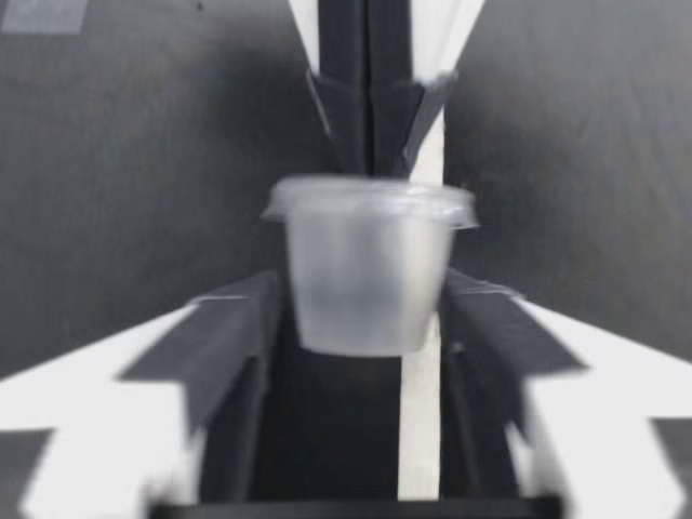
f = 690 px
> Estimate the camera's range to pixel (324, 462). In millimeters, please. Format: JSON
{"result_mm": 157}
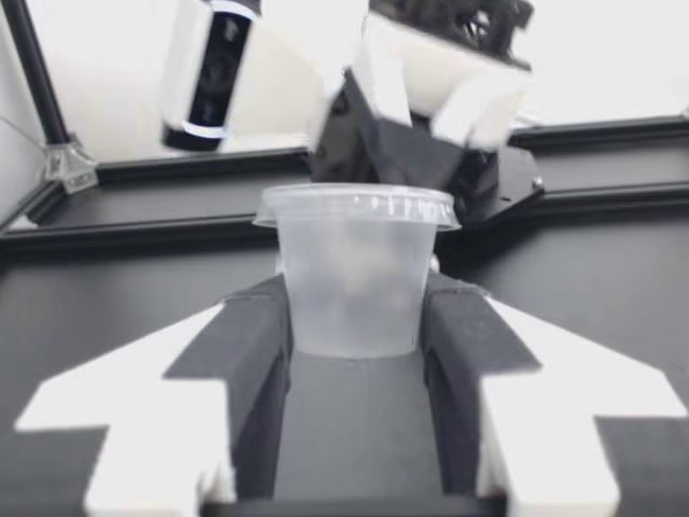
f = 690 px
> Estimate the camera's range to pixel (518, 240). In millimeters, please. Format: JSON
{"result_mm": 577}
